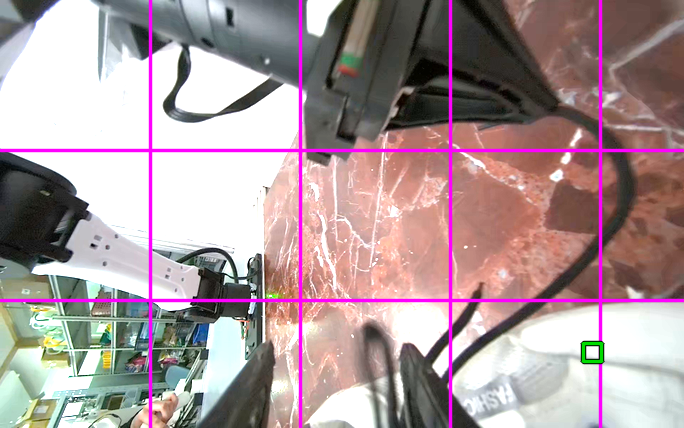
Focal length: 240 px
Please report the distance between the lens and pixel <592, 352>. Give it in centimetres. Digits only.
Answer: 7.9
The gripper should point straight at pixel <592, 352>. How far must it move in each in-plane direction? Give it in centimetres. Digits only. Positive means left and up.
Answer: [-8.7, 1.4]
